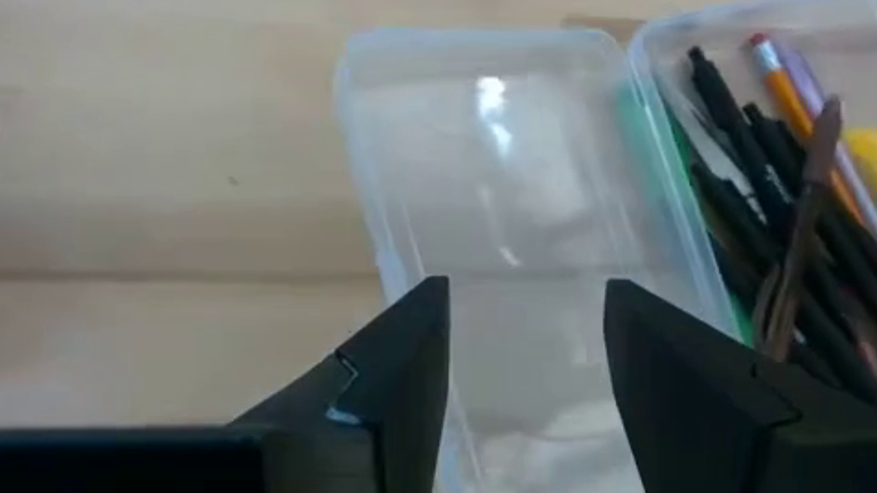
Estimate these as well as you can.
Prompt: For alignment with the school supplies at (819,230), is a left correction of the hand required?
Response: Nope.

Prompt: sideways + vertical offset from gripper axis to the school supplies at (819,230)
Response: 14.3 centimeters right / 4.8 centimeters down.

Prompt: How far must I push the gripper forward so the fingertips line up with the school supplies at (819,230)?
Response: 14.7 centimeters.

